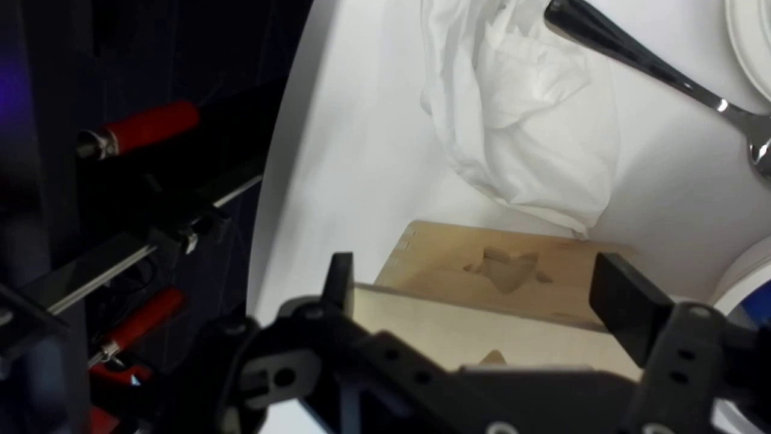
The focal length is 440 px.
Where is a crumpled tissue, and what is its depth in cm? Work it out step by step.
Position in the image: (535, 120)
Endpoints: (431, 118), (617, 118)
Span in the image = 617 - 431 = 186 px
Actual span ~ 10.0 cm
Distance from the camera = focal length * actual span / span in the image = 440 * 10.0 / 186 = 23.7 cm
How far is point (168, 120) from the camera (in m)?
0.322
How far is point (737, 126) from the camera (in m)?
0.221
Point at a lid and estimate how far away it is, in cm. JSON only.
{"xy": [472, 264], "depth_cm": 25.3}
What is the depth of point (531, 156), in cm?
23.3
